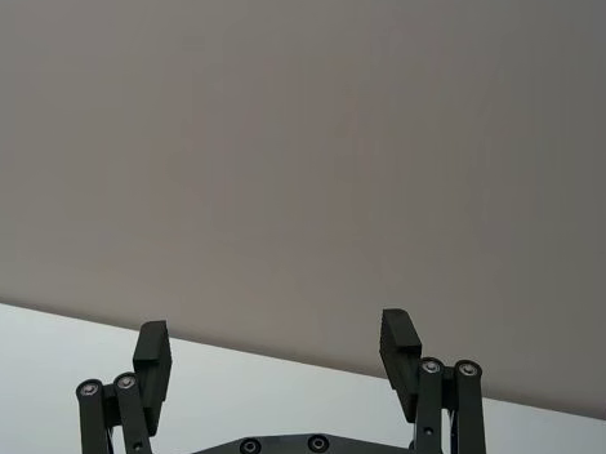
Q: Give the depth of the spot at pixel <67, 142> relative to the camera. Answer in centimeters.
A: Looks like 41.1 cm.
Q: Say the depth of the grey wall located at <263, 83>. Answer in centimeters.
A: 36.7 cm or so.
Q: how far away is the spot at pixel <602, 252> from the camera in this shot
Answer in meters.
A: Looks like 0.386 m.
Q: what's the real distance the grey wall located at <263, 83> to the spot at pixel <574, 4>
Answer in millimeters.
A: Roughly 206 mm.
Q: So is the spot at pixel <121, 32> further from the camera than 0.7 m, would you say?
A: No.
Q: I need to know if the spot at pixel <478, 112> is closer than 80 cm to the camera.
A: Yes.
